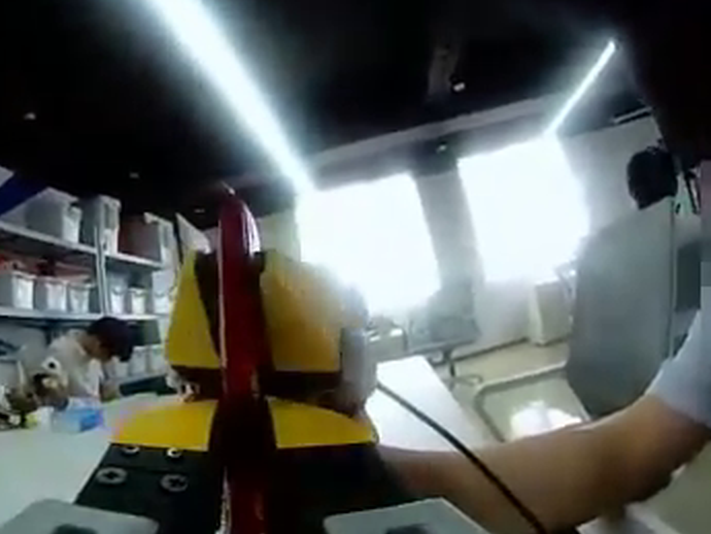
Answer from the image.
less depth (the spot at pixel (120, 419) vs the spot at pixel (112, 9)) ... The spot at pixel (120, 419)
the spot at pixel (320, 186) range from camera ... 5.6 m
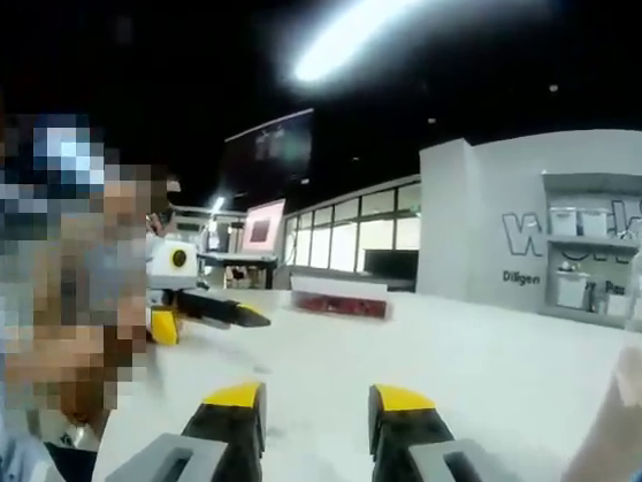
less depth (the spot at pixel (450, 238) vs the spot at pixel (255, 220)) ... The spot at pixel (255, 220)
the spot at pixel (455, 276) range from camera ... 2.3 m
